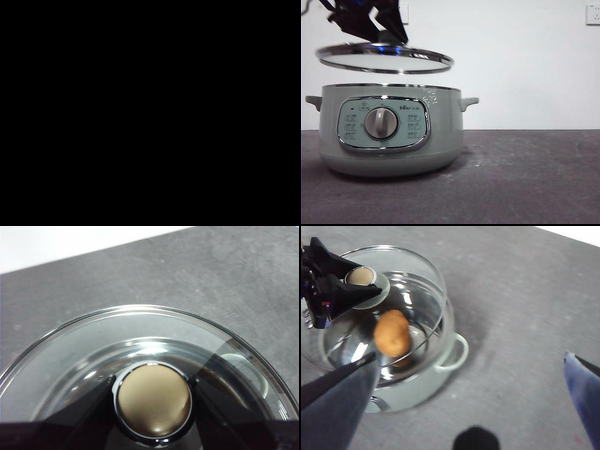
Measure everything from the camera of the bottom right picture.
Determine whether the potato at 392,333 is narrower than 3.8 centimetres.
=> no
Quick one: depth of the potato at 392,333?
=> 48.4 centimetres
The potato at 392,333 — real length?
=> 9.1 centimetres
